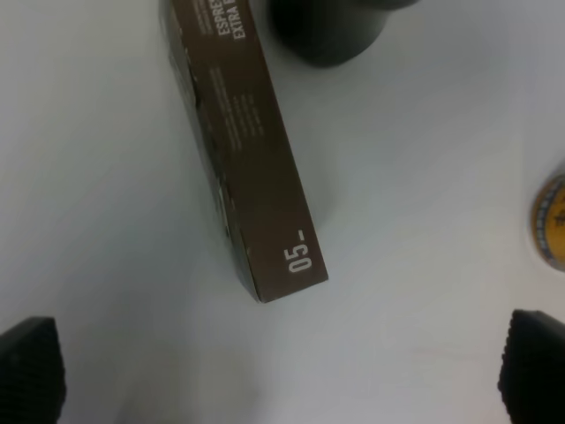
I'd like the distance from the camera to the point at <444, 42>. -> ~31.8cm
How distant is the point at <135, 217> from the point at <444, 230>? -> ~17.7cm
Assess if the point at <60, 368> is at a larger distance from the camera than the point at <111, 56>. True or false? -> false
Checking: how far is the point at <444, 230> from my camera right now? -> ~32.0cm
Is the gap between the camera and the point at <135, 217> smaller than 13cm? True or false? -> false
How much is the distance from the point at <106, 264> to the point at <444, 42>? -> ~22.9cm
